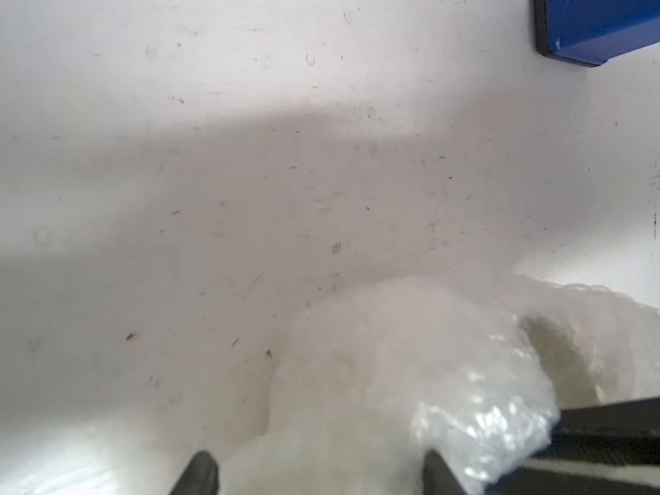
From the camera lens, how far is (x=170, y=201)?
13.2 cm

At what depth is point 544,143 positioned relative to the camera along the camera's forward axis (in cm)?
25.0

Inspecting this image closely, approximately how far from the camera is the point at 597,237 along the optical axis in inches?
11.34

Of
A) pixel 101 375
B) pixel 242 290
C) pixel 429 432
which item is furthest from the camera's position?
pixel 242 290

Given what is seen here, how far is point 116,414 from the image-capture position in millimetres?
128

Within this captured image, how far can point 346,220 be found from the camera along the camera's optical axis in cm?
17.0

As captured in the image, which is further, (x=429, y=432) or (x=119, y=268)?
(x=119, y=268)

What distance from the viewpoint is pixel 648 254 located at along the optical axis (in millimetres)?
333

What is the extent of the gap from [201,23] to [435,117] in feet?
0.341

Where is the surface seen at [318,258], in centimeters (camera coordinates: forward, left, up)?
(16.4, 0.4, -0.3)

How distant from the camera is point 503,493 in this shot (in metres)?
0.109

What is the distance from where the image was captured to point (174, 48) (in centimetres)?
12.9

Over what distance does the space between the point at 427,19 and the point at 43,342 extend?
173 millimetres

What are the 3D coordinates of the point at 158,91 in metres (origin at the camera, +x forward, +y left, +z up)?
(0.127, 0.047, 0.041)

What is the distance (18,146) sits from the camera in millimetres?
109

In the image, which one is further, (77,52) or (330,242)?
(330,242)

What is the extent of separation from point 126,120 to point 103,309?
0.047 meters

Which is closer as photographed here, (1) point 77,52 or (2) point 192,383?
(1) point 77,52

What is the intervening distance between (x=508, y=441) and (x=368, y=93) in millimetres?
115

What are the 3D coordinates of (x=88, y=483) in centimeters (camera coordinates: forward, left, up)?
(12.6, 6.2, -5.6)

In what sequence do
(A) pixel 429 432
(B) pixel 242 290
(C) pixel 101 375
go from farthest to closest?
(B) pixel 242 290 > (C) pixel 101 375 > (A) pixel 429 432

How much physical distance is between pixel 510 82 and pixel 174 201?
17.5cm

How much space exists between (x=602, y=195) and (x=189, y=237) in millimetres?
258
